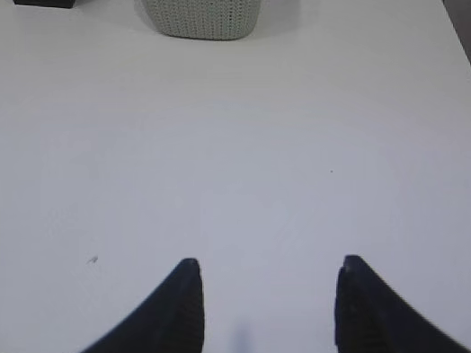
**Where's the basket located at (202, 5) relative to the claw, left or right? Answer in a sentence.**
To grasp the basket located at (202, 5), the jaws have to slide left.

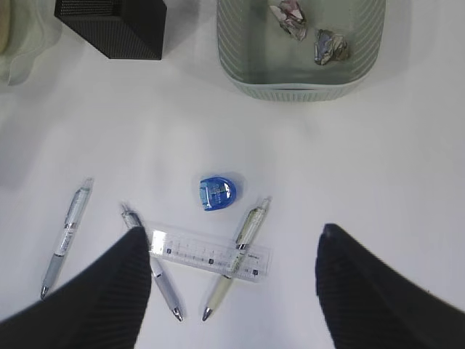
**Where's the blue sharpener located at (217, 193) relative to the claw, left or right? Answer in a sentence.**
To grasp the blue sharpener located at (217, 193), the jaws have to slide left.

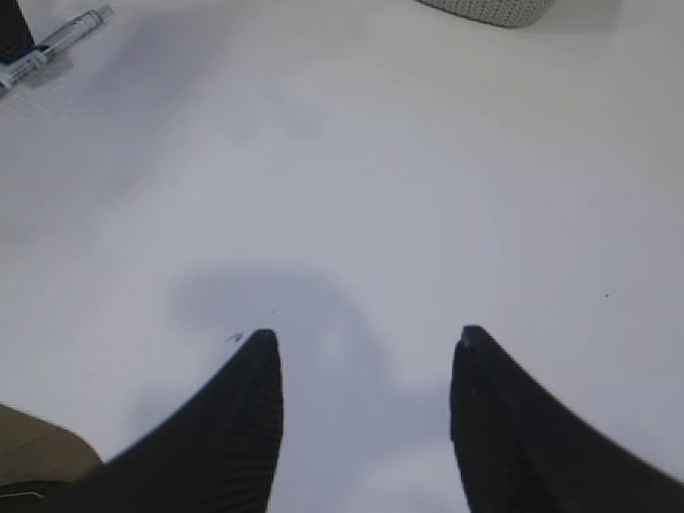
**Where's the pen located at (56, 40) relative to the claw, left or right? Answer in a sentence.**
To grasp the pen located at (56, 40), the jaws have to slide left.

